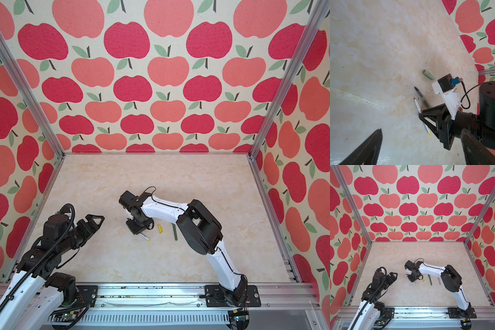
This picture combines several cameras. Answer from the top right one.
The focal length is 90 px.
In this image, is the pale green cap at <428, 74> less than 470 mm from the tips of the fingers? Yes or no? yes
